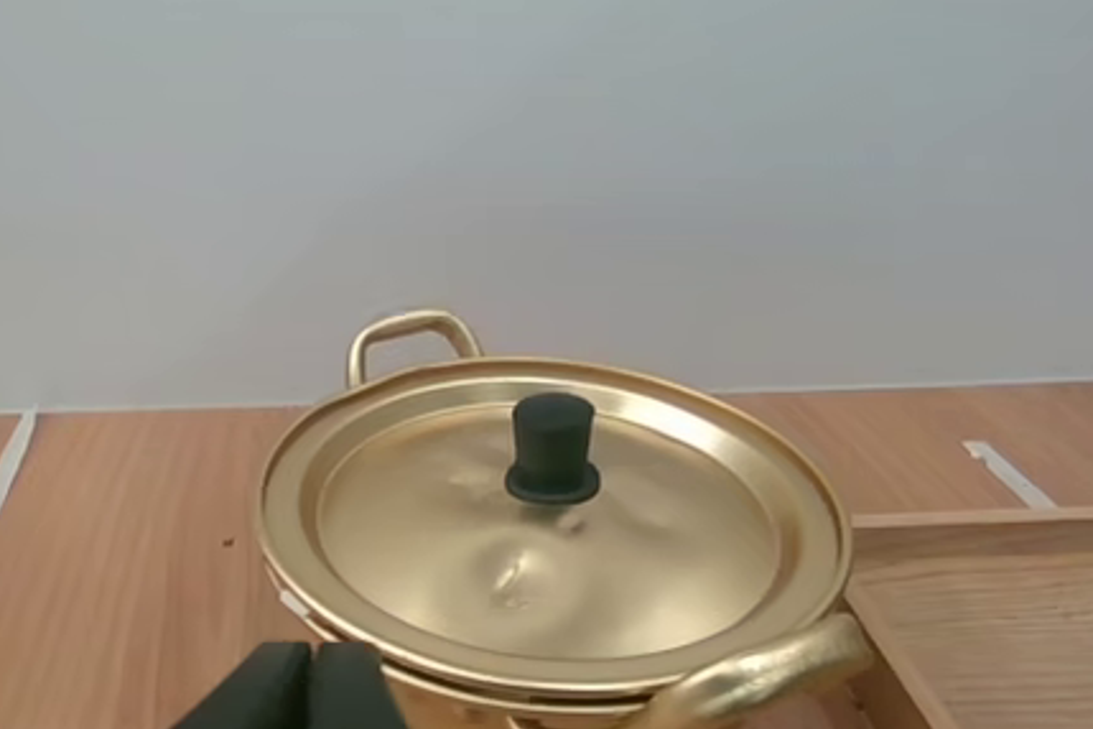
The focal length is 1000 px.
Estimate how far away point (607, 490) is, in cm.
28.9
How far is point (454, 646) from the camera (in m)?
0.24
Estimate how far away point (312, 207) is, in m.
0.46
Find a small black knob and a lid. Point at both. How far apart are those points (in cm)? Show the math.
Small black knob: pixel (549, 475), depth ≈ 28.1 cm
Lid: pixel (526, 526), depth ≈ 27.4 cm
Offset in the image plane ≈ 1.5 cm
Depth offset = 28.1 - 27.4 = 0.7 cm
Straight-line distance = sqrt(offset in the image plane^2 + depth offset^2) = sqrt(1.5^2 + 0.7^2) = 1.7 cm
